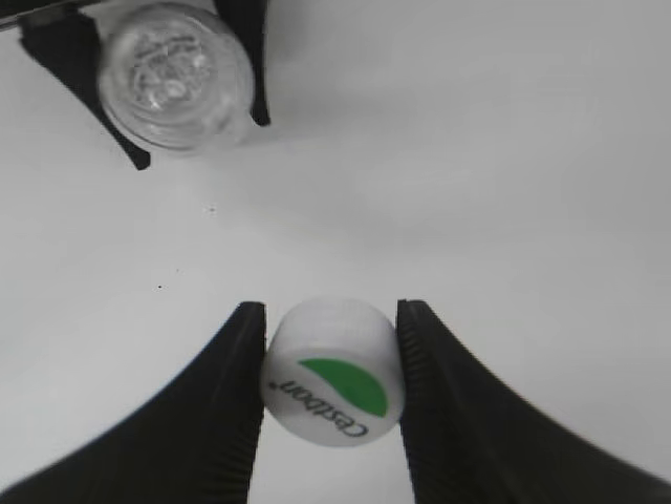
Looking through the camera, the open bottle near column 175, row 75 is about 7.7 in away.
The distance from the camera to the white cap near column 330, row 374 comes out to 3.8 in.
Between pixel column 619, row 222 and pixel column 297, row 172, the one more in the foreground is pixel column 297, row 172.
